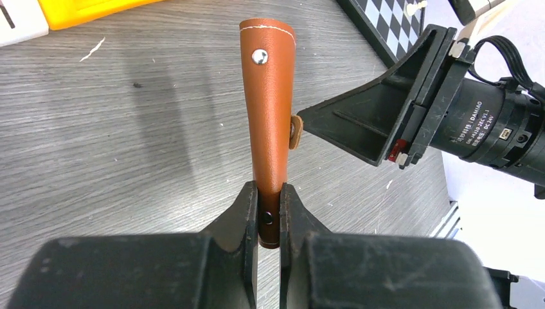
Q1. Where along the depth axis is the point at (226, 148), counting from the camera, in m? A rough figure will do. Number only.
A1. 0.26

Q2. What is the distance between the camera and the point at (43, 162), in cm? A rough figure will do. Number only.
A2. 17

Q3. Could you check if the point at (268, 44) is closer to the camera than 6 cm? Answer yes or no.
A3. No

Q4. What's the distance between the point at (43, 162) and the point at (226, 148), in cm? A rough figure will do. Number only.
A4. 14

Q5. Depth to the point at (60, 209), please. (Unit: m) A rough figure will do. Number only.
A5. 0.18

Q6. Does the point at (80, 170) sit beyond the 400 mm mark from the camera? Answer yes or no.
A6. No

